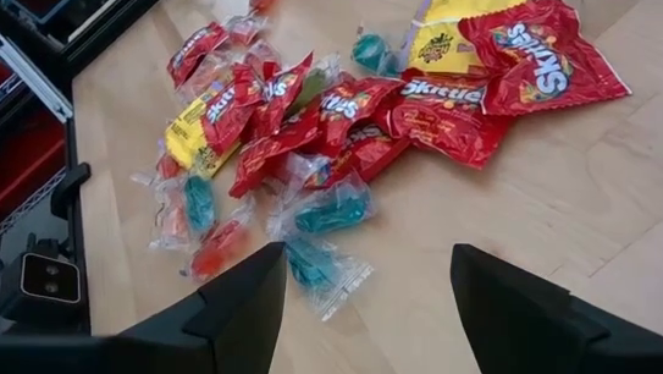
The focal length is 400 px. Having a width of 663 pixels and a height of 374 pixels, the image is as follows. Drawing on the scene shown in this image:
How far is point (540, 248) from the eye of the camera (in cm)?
18.5

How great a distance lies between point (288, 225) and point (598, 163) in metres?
0.167

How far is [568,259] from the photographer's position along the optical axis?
17.7cm

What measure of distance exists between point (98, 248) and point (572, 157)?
0.371 m

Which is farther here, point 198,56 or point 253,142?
point 198,56

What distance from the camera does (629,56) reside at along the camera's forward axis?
0.688 feet

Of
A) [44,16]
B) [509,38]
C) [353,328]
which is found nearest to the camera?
[353,328]

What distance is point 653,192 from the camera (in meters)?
0.173

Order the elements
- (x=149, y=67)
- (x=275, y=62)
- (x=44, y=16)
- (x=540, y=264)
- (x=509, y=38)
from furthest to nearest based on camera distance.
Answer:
(x=44, y=16) > (x=149, y=67) > (x=275, y=62) > (x=509, y=38) > (x=540, y=264)

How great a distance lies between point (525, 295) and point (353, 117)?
0.193 metres

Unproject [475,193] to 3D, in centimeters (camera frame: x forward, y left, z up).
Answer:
(21.3, -7.8, -0.4)

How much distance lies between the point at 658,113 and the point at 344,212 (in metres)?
0.165

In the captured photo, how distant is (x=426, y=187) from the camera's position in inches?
9.00

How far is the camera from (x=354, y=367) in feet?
0.651

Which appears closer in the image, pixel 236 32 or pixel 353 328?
pixel 353 328

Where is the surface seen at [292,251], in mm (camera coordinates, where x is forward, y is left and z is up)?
(238, 23, -39)

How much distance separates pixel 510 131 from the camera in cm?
22.1

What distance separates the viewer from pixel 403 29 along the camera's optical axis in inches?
12.04

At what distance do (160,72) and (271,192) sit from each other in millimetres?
285

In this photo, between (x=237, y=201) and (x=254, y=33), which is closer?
(x=237, y=201)

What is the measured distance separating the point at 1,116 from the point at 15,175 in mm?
1170

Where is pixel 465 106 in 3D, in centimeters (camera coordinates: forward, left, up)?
(23.0, -7.8, 4.7)

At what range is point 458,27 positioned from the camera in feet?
0.800
